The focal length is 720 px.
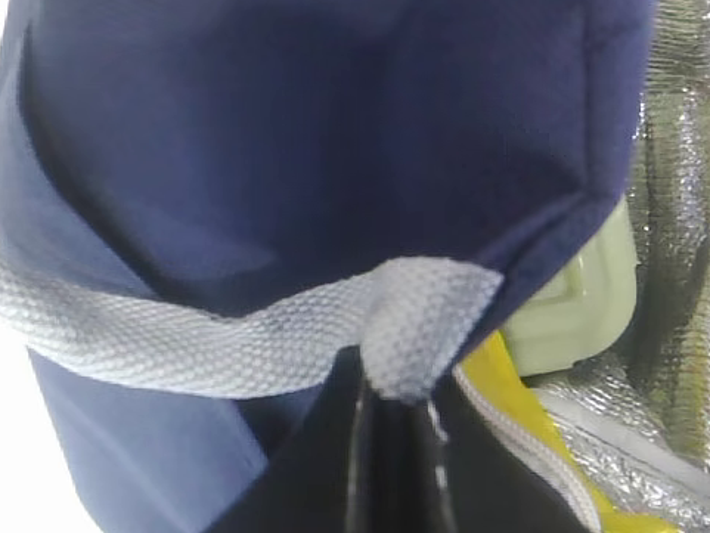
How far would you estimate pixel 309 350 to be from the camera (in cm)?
12.1

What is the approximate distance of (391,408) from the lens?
10.0cm

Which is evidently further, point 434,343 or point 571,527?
point 434,343

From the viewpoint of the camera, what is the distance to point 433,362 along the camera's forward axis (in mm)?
104

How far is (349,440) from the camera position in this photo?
0.089 meters

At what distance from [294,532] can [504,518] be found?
0.067 ft

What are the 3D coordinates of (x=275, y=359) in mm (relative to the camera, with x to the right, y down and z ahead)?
(-13, 15, 122)

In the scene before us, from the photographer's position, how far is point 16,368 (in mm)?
269

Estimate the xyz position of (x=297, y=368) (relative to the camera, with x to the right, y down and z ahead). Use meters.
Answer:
(-0.009, 0.017, 0.121)

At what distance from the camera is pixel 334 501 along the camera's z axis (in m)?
0.076

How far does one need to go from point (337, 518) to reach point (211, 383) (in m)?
0.054

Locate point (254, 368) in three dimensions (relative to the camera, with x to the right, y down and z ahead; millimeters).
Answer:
(-17, 17, 122)

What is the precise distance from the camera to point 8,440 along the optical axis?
0.269m

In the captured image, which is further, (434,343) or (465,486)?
(434,343)

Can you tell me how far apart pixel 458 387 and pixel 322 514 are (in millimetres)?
35

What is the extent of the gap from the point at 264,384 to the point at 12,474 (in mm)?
191

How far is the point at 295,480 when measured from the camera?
0.081 meters

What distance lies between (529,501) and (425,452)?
15 mm

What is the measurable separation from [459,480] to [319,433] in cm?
1.9

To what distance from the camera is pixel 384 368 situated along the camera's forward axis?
0.338 feet
